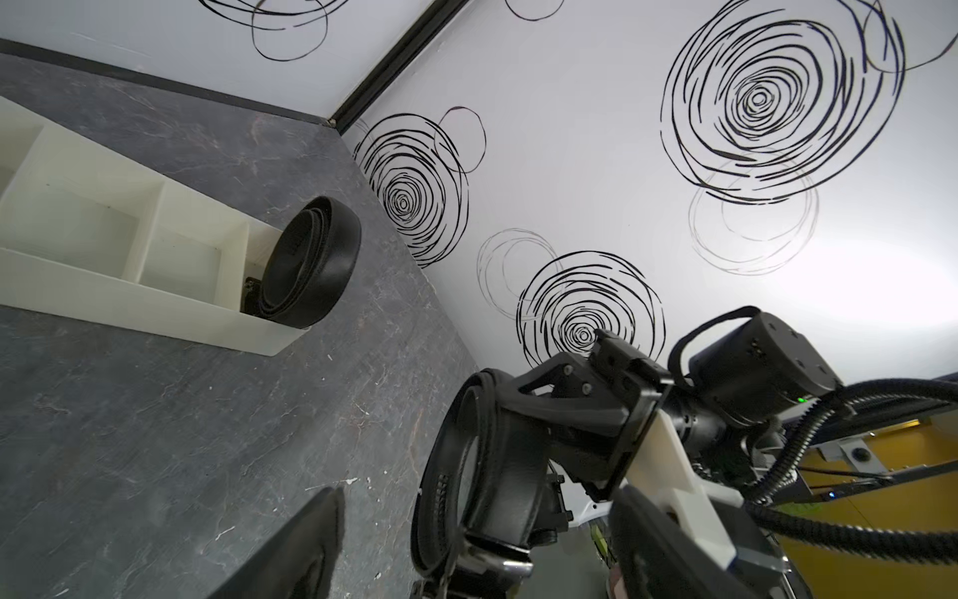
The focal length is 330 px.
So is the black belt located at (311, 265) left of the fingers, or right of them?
Left.
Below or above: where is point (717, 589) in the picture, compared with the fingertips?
Below.
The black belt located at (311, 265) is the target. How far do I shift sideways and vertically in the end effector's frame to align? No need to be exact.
16 centimeters left; 3 centimeters down.
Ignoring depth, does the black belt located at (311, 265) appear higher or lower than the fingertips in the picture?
Higher.
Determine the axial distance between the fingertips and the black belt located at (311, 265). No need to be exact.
24 centimeters.
